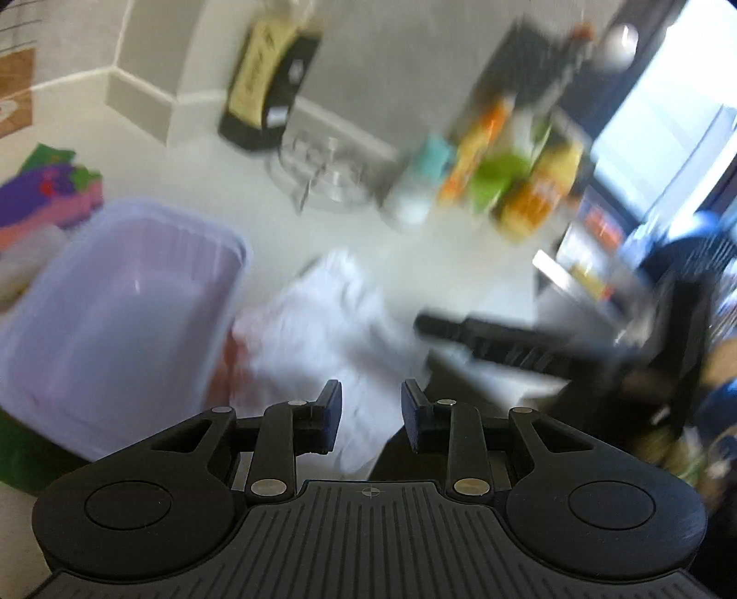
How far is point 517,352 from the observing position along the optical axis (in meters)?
0.164

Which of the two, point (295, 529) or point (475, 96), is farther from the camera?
point (475, 96)

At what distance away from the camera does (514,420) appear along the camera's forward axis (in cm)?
8.7

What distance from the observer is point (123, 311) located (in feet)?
0.636

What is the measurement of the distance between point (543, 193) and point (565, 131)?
15.4cm

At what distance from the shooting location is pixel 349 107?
0.443 m

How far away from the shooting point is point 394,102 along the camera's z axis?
0.420 metres

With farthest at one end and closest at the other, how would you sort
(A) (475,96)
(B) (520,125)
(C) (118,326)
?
(B) (520,125) → (A) (475,96) → (C) (118,326)

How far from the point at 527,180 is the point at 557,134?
0.430 ft

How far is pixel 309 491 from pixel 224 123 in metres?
0.474

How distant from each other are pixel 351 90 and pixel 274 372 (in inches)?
16.16

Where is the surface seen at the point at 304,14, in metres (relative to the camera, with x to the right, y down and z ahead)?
(-0.095, -0.416, 0.358)

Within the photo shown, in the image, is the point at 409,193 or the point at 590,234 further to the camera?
the point at 590,234

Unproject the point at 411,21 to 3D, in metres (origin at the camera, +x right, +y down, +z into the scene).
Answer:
(0.054, -0.379, 0.345)

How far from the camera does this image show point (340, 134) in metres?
0.459

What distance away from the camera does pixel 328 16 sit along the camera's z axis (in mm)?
372

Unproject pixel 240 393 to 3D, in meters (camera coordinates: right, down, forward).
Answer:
(-0.082, 0.056, 0.203)

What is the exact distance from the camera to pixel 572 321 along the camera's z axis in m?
0.705

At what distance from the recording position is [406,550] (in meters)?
0.045

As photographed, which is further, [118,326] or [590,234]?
[590,234]

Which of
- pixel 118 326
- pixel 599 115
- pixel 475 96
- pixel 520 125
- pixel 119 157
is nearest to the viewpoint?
pixel 118 326

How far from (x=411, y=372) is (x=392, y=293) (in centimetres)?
9.1

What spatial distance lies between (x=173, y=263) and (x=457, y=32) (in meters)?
0.428
